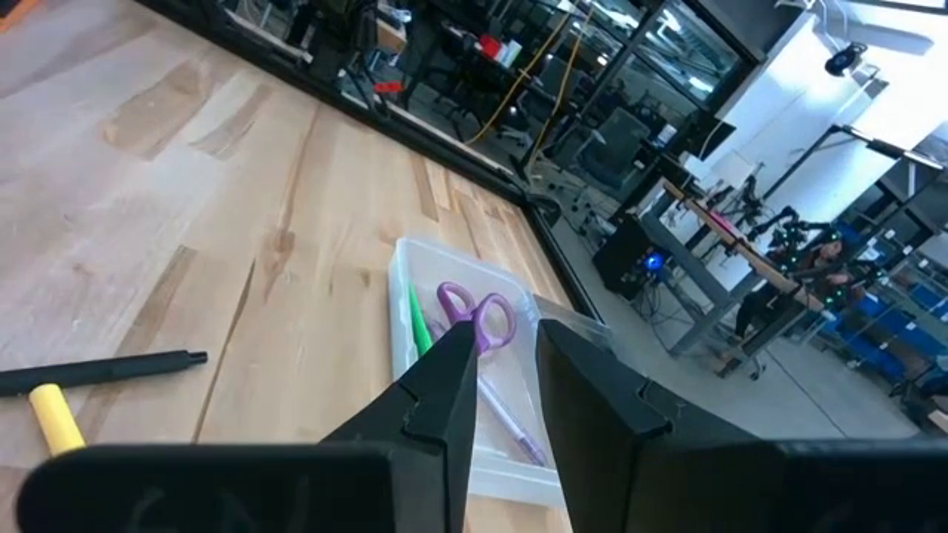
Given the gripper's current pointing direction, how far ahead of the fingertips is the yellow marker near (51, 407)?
5.8 centimetres

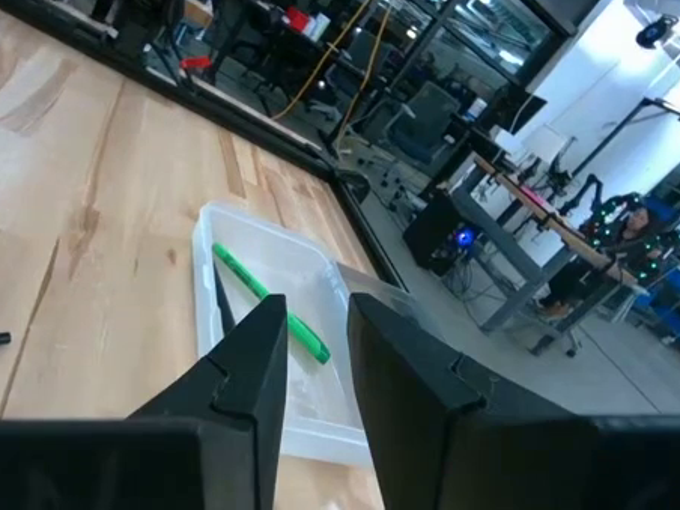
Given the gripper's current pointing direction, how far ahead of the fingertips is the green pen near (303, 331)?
23.3 centimetres

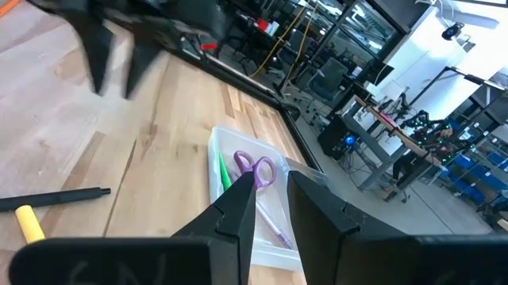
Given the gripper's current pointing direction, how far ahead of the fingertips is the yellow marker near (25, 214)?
6.0 centimetres

